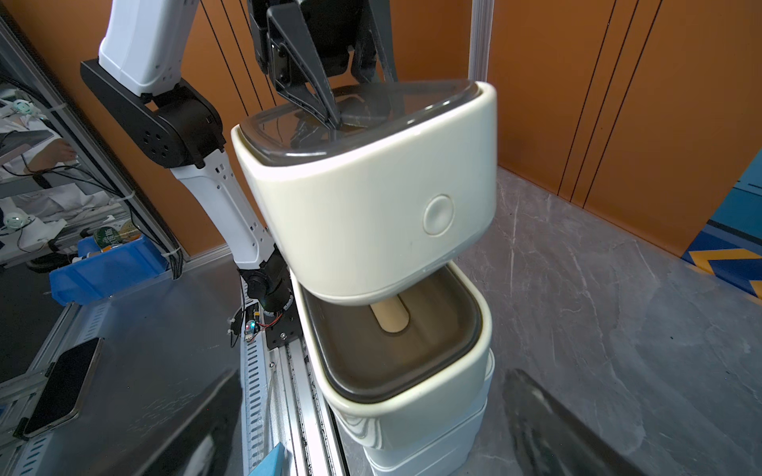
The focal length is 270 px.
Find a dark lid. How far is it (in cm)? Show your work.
Location: (374, 362)
Edge pixels: (318, 348), (481, 324)
Span in pixels = √((481 − 318)² + (348 − 324)²) = 165 px
Real span ≈ 10.1 cm
Distance = focal length × real span ÷ span in pixels = 270 × 10.1 ÷ 165 = 16.5 cm
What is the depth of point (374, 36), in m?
0.20
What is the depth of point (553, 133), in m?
0.71
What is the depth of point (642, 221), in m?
0.59
